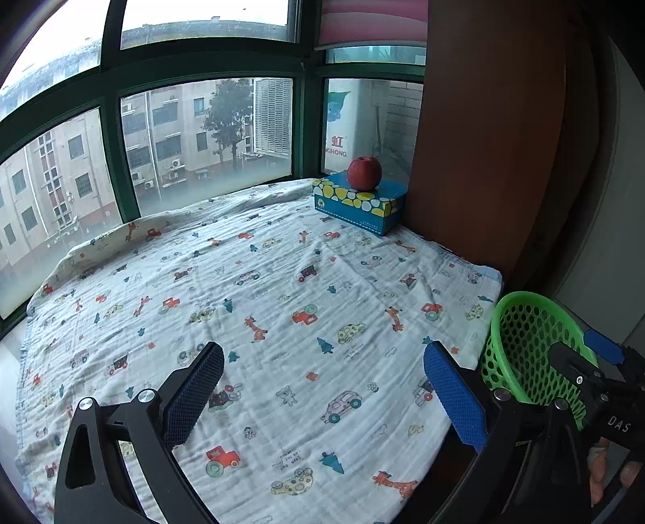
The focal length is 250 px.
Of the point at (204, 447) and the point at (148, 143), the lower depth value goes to the point at (204, 447).
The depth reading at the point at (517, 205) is 36 centimetres.
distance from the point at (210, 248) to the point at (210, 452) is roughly 42 centimetres
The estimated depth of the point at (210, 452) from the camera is 21 centimetres.
